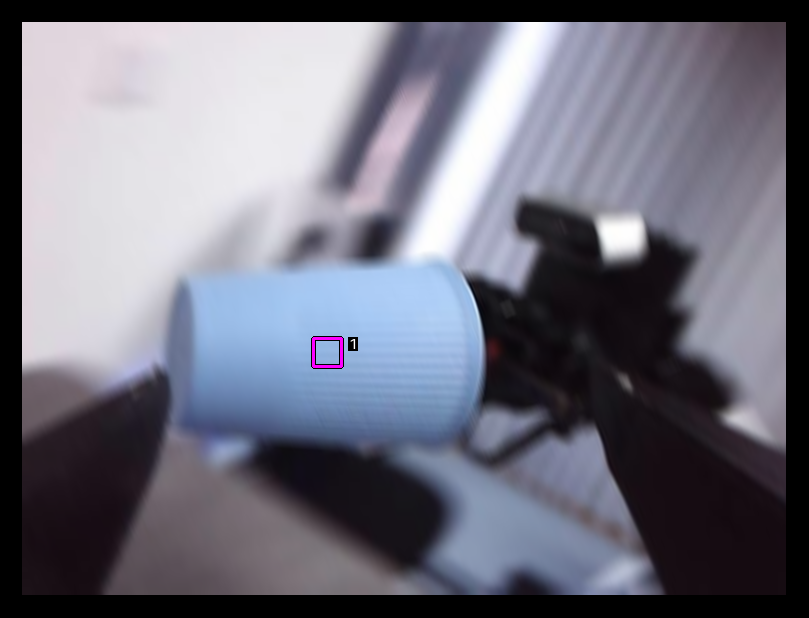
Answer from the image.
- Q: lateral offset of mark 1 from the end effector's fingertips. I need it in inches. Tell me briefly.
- Roughly 0.8 in left.
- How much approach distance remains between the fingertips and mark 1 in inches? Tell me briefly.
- Around 3.8 in to go.
